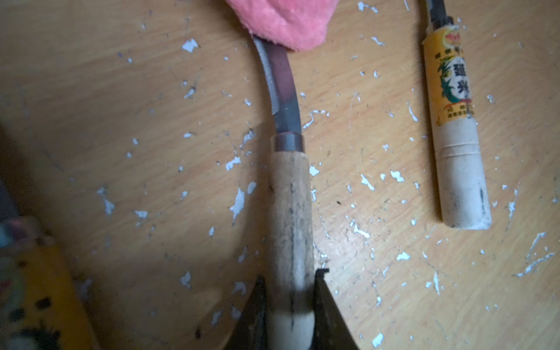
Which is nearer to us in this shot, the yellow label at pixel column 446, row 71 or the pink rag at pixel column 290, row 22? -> pink rag
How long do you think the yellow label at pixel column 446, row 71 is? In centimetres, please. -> 6.2
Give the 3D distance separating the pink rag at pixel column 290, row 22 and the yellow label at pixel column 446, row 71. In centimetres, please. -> 11.2
